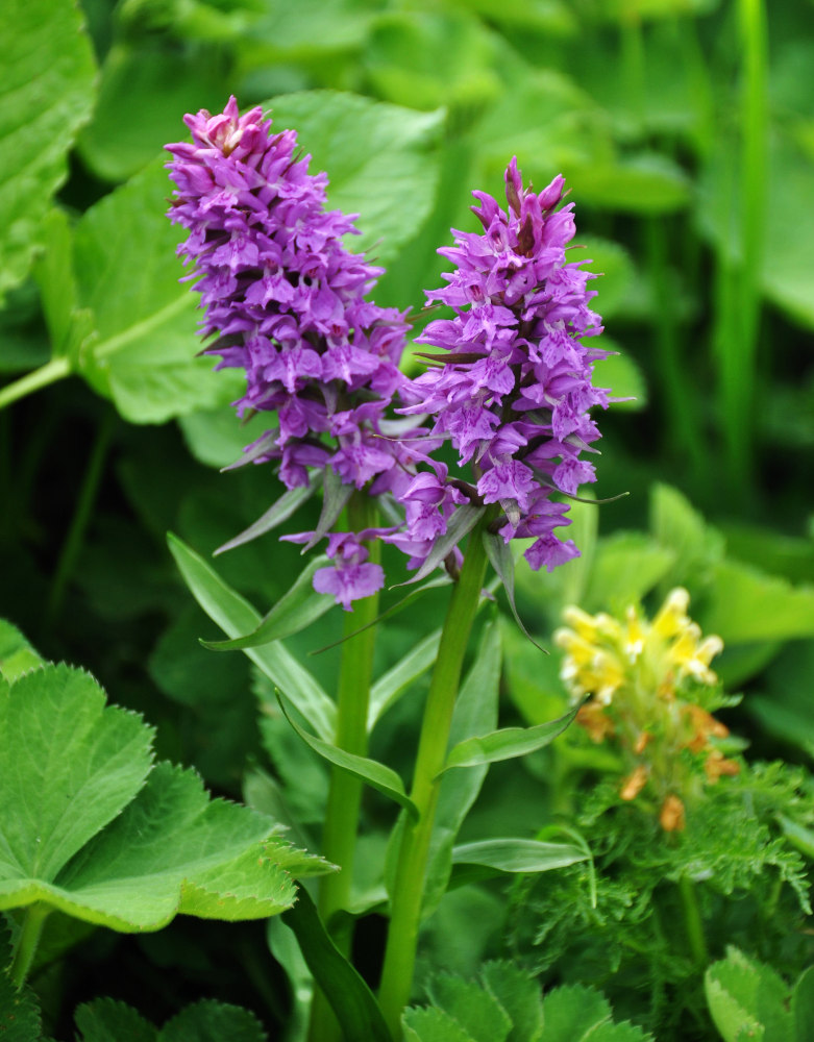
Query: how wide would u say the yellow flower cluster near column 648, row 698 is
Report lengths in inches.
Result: around 1.3 inches
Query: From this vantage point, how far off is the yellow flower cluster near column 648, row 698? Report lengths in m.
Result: around 0.327 meters
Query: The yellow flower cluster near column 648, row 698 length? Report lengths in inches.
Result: around 1.9 inches
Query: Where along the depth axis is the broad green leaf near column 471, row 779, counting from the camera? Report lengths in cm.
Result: around 31.1 centimeters
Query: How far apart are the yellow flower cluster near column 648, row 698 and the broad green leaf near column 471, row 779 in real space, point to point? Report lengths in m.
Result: around 0.044 meters
